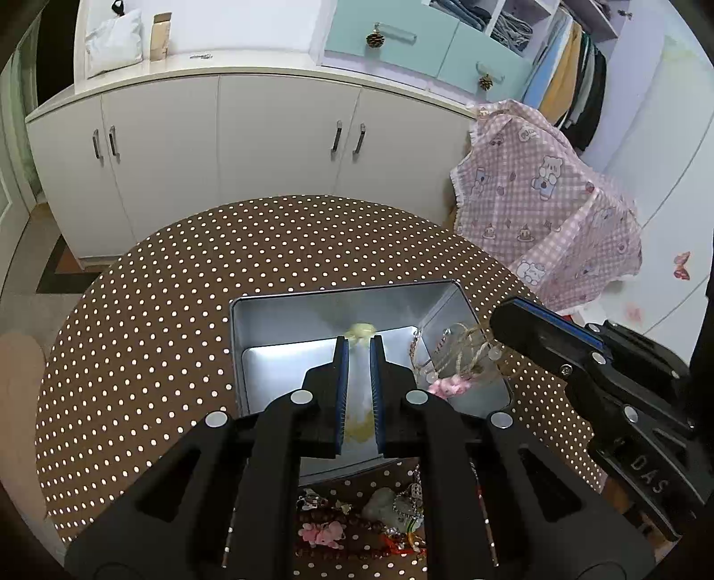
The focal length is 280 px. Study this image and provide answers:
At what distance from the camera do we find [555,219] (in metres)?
0.582

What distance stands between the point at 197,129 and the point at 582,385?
84.1 cm

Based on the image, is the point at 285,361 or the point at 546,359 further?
the point at 285,361

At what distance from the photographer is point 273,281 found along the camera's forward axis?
22.0 cm

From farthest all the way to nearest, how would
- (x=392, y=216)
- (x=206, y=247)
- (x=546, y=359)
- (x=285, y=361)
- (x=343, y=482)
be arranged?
1. (x=392, y=216)
2. (x=206, y=247)
3. (x=285, y=361)
4. (x=343, y=482)
5. (x=546, y=359)

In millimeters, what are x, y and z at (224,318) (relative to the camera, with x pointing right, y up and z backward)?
(-100, -31, -187)

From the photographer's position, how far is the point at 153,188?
656 millimetres

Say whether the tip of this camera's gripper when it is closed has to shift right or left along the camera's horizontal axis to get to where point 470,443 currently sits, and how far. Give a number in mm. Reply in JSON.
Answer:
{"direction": "right", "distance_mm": 31}

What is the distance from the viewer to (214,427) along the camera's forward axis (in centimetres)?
6.2

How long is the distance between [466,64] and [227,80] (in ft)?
2.377

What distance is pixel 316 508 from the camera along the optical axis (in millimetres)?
122

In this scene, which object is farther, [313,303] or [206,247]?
[206,247]

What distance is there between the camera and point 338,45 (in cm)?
56.9

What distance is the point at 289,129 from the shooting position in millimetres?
665

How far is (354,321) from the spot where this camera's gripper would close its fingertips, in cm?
5.2

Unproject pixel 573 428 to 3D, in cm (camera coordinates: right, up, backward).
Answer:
(22.7, -16.0, -19.2)

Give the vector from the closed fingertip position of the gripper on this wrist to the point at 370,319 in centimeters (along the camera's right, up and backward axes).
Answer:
(0.8, 0.5, -5.6)

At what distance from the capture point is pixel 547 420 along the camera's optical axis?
19.5cm

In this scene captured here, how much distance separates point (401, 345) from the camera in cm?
20.9

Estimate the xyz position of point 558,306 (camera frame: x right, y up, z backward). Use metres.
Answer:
(0.801, -0.122, -0.894)

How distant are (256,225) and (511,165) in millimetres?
799

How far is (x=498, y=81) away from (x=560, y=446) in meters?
1.045

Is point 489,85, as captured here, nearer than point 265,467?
No

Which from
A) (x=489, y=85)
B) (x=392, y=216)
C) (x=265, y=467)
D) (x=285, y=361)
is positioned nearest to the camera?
(x=265, y=467)

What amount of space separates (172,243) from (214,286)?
0.069 meters

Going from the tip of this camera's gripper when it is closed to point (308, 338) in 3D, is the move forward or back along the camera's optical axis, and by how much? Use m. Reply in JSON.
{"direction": "forward", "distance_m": 0.057}

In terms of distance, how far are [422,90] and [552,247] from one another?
23.60 inches
